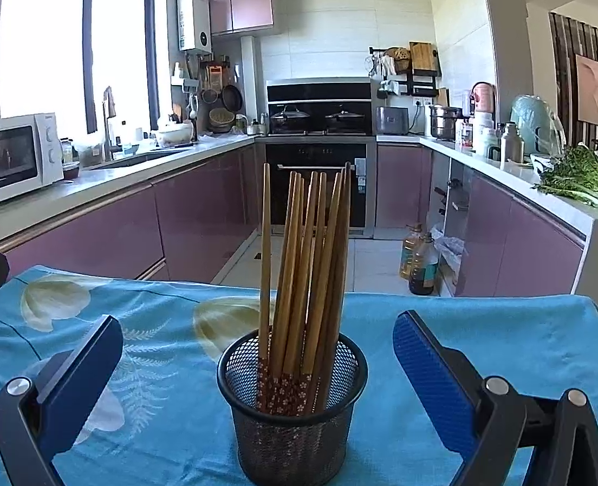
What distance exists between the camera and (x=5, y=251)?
1.705 ft

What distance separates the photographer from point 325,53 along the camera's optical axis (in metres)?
2.549

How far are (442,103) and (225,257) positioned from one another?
2100 millimetres

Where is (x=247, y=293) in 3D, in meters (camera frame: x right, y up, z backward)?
(-0.063, -0.064, -0.412)

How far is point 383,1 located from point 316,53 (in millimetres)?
809

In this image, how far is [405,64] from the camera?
7.973 ft

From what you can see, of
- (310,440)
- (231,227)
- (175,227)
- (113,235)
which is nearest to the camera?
(310,440)

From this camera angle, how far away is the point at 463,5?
5.138ft

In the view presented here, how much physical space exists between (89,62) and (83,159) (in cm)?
65.9

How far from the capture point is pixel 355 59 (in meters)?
2.535

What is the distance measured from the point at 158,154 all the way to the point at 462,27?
2159 millimetres

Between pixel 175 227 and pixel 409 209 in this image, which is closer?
pixel 175 227

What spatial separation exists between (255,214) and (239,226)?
32.5cm

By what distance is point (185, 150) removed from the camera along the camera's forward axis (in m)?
1.667

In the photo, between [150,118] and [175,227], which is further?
[150,118]

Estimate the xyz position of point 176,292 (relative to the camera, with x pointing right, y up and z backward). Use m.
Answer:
(-0.160, -0.067, -0.414)

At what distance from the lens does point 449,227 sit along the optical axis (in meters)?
1.684

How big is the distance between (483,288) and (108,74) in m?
2.301

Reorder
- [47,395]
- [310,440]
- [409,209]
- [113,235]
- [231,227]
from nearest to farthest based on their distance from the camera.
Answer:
[47,395]
[310,440]
[113,235]
[231,227]
[409,209]

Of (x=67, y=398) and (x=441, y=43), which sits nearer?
(x=67, y=398)

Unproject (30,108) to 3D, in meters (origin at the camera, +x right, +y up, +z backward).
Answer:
(-1.235, 0.621, -1.075)

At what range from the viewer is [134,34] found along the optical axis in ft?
5.912

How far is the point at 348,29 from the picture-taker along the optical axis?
2438mm
